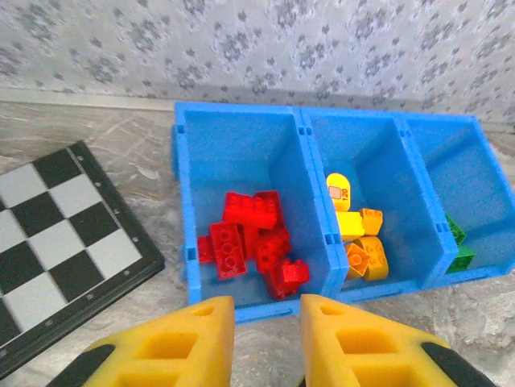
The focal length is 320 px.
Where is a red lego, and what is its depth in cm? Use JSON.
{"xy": [272, 246], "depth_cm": 37.4}
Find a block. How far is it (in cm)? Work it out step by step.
Position in the image: (372, 217)
Opposite edges: (371, 209), (371, 235)
Apparent size = 235 − 209 = 26 px
True size ≈ 3.9 cm
Depth = focal length × true size / apparent size = 320 × 3.9 / 26 = 48.0 cm
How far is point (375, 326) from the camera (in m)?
0.070
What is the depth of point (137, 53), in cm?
41.6
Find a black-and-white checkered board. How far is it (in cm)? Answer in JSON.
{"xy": [76, 250], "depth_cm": 32.8}
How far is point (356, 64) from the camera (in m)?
0.491
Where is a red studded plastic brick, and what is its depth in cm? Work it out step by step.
Position in the image: (228, 246)
Opposite edges: (223, 221), (233, 277)
Apparent size = √((233 − 223)² + (277 − 221)²) = 57 px
True size ≈ 6.6 cm
Depth = focal length × true size / apparent size = 320 × 6.6 / 57 = 37.1 cm
